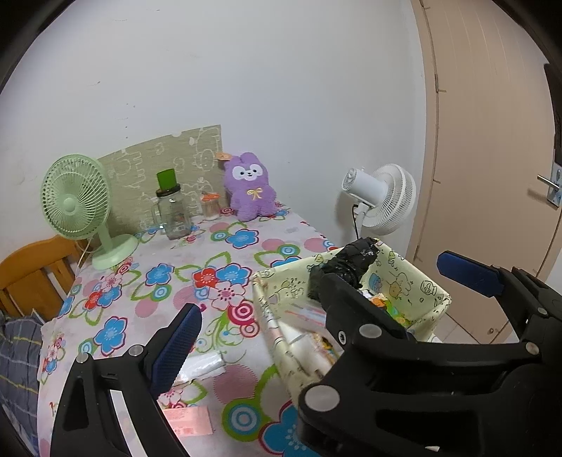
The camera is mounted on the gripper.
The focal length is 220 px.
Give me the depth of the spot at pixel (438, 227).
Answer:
39.6 in
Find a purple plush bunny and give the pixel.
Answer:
(249, 193)
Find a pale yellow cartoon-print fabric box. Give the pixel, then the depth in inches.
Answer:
(404, 281), 10.1 in
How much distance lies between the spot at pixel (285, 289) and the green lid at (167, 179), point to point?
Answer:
17.1 in
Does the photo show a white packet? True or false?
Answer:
True
